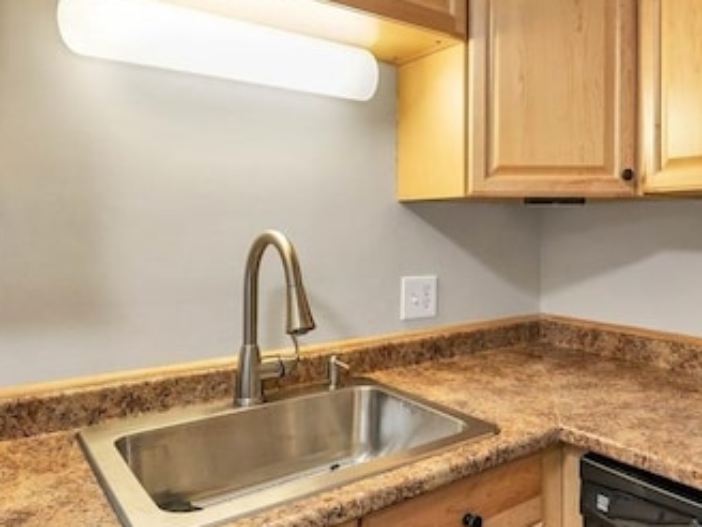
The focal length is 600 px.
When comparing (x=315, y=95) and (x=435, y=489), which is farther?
(x=315, y=95)

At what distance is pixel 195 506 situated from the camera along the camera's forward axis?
1290 mm

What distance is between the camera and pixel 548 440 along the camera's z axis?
1.12 metres

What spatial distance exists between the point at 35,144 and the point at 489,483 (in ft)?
3.47

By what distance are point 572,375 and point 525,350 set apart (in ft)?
1.13

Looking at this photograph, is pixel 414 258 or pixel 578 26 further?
pixel 414 258

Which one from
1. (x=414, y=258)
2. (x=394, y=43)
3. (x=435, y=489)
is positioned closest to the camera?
(x=435, y=489)

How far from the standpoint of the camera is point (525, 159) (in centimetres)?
140

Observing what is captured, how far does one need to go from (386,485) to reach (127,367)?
0.68 m

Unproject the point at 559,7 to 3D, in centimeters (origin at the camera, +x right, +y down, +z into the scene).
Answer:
(50, -62, 135)

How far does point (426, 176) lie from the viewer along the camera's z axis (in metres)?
1.57

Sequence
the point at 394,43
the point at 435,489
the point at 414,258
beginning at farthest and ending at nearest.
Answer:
the point at 414,258 > the point at 394,43 > the point at 435,489

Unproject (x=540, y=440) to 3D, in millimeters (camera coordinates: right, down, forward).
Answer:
(362, 334, 1113)

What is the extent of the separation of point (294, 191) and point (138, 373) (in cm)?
52

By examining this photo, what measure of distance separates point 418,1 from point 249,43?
1.25 feet

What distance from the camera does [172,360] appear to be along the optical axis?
4.70ft

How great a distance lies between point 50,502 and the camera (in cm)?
100

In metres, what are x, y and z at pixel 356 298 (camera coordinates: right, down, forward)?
(0.03, 0.09, 1.64)

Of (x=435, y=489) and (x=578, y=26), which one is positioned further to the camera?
(x=578, y=26)

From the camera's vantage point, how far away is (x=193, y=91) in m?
1.42

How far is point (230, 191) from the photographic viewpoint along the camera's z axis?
57.8 inches

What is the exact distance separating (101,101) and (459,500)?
1.04m

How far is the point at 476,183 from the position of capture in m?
1.42
